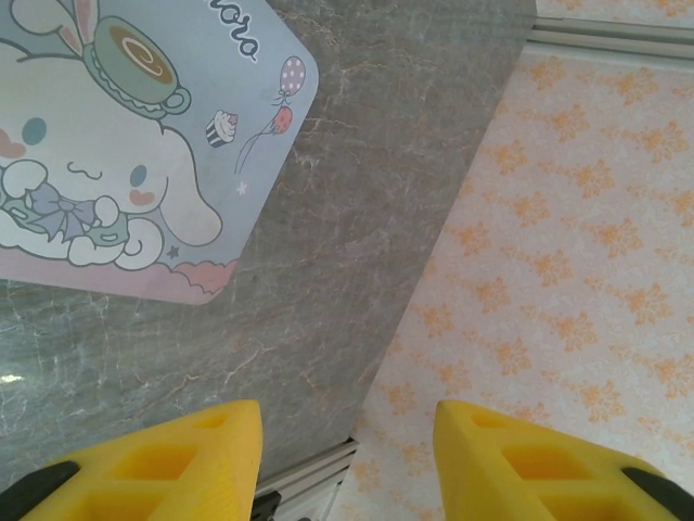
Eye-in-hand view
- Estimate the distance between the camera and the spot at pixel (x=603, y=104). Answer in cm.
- Roughly 62.0 cm.
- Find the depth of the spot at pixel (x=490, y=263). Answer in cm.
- Roughly 66.3 cm.
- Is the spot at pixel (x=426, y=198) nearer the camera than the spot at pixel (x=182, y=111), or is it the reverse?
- The spot at pixel (x=182, y=111).
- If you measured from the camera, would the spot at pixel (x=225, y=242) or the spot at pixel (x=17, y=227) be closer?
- The spot at pixel (x=17, y=227).
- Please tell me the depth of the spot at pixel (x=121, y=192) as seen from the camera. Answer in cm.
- Roughly 15.0 cm.
